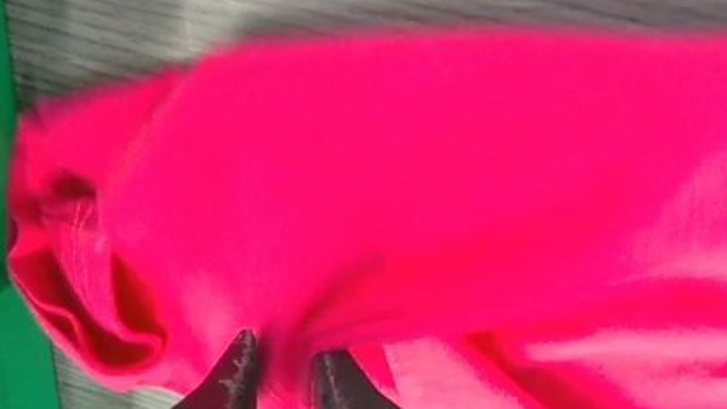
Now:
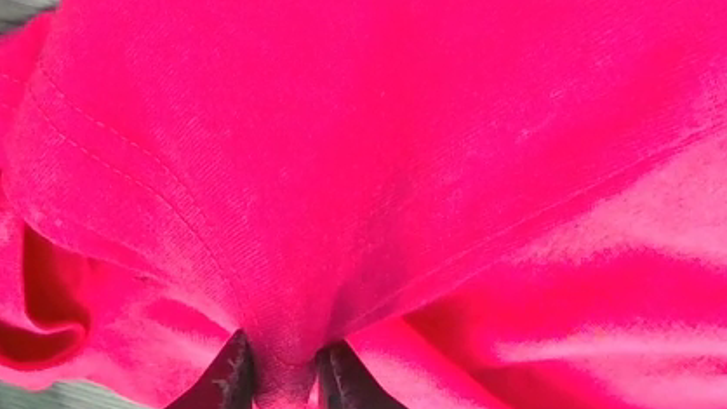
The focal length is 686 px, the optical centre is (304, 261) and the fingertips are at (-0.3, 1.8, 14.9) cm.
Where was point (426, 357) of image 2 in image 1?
[471, 356]
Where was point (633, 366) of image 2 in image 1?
[641, 370]
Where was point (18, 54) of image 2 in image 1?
[145, 104]
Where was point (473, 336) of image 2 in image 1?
[507, 337]
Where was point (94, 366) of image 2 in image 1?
[170, 375]
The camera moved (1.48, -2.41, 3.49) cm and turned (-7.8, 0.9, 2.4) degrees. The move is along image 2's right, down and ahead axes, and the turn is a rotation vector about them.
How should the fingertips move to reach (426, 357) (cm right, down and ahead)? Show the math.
In image 1: (471, 356)
Lens distortion: small
Corrected for the turn = (471, 356) rotated by (7.8, -0.9, -2.4) degrees = (460, 255)
Parallax in y = 255 − 357 = -102 px
Pixels from centre = 255 − 261 = -6 px
Depth = (focal length × move down − pixels from centre × move ahead) / parallax = (686 × (-2.41) − (-6) × 3.49) / (-102) = (-1653.26 − (-20.94)) / (-102) = -1632.32 / (-102) = 16.0 cm
Right of the camera = (x − centre x) × depth / focal length = (426 − 304) × 16.0 / 686 = 2.8 cm
Down from the camera = (y − centre y) × depth / focal length = (357 − 261) × 16.0 / 686 = 2.2 cm
Offset = (right, down, depth) − fingertips = (2.8, 2.2, 16.0) − (-0.3, 1.8, 14.9) = (3.1, 0.4, 1.1) cm
Between the fingers? maybe
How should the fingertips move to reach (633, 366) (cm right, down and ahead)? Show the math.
In image 1: (641, 370)
Lens distortion: small
Corrected for the turn = (641, 370) rotated by (7.8, -0.9, -2.4) degrees = (626, 262)
Parallax in y = 262 − 366 = -104 px
Pixels from centre = 262 − 261 = 1 px
Depth = (focal length × move down − pixels from centre × move ahead) / parallax = (686 × (-2.41) − 1 × 3.49) / (-104) = (-1653.26 − 3.49) / (-104) = -1656.75 / (-104) = 15.9 cm
Right of the camera = (x − centre x) × depth / focal length = (633 − 304) × 15.9 / 686 = 7.6 cm
Down from the camera = (y − centre y) × depth / focal length = (366 − 261) × 15.9 / 686 = 2.4 cm
Offset = (right, down, depth) − fingertips = (7.6, 2.4, 15.9) − (-0.3, 1.8, 14.9) = (7.9, 0.6, 1.0) cm
Between the fingers? no
